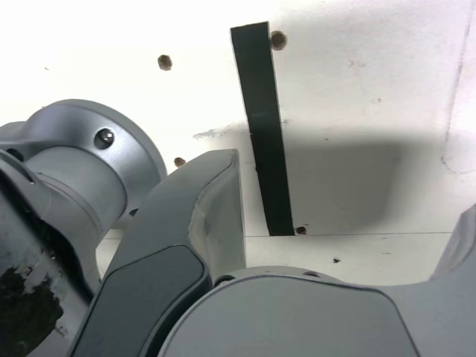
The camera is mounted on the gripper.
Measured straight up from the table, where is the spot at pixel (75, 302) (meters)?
0.092
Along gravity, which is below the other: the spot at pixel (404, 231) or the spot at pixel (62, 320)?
spot at pixel (404, 231)
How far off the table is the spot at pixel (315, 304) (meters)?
0.132
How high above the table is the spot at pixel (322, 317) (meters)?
0.134
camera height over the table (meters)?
0.165
